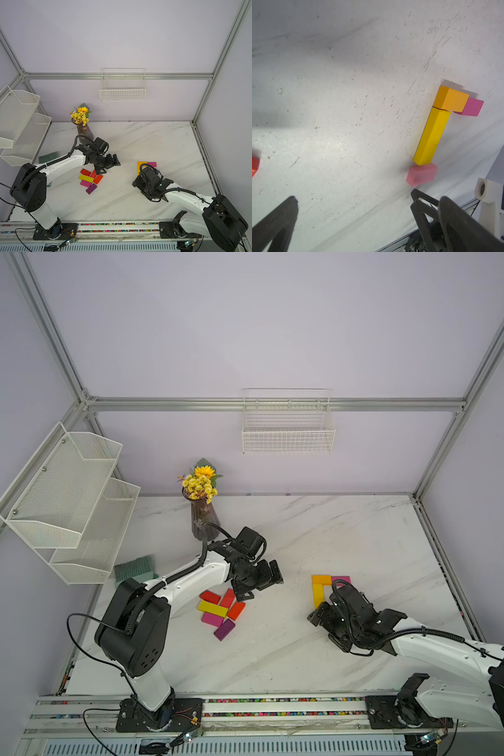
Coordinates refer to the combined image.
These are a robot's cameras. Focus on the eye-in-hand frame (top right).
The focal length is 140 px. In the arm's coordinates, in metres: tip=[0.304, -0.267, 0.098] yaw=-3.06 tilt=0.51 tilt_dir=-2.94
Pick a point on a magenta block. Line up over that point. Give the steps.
Magenta block: pixel (473, 107)
Going straight down, the gripper lands at: (335, 146)
Gap right in the image ≈ 0.243 m
Gap up in the image ≈ 0.010 m
Image right, in the arm's axes = (cos(yaw), sin(yaw)) = (cos(-3.06), sin(-3.06)) = (-0.997, -0.082)
Image up, in the arm's axes = (-sin(yaw), cos(yaw)) = (0.082, -0.997)
Move = gap right × image right + gap up × image up = 0.243 × (-0.997, -0.082) + 0.010 × (0.082, -0.997) = (-0.241, -0.030) m
Goal = tip + move = (0.304, -0.267) + (-0.241, -0.030) = (0.063, -0.297) m
Distance to move = √((-0.241)² + (-0.030)²) = 0.243 m
Lined up to begin with (within 0.02 m)? 0.243 ≥ 0.02, so no
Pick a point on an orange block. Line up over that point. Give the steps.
Orange block: pixel (450, 99)
Going straight down, the gripper lands at: (335, 146)
Gap right in the image ≈ 0.169 m
Gap up in the image ≈ 0.032 m
Image right, in the arm's axes = (cos(yaw), sin(yaw)) = (cos(-3.06), sin(-3.06)) = (-0.997, -0.082)
Image up, in the arm's axes = (-sin(yaw), cos(yaw)) = (0.082, -0.997)
Move = gap right × image right + gap up × image up = 0.169 × (-0.997, -0.082) + 0.032 × (0.082, -0.997) = (-0.166, -0.046) m
Goal = tip + move = (0.304, -0.267) + (-0.166, -0.046) = (0.138, -0.313) m
Distance to move = √((-0.166)² + (-0.046)²) = 0.172 m
Lined up to begin with (within 0.02 m)? 0.172 ≥ 0.02, so no
